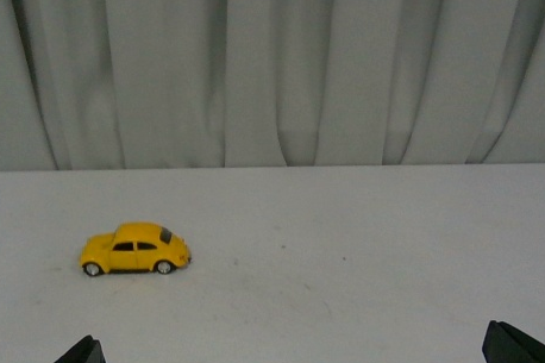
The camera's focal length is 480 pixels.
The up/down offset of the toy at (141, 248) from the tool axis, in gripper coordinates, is 189 millimetres down.
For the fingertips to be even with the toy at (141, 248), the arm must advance 340 millimetres.
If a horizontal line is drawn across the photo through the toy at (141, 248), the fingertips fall below it.
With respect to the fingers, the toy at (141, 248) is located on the left.
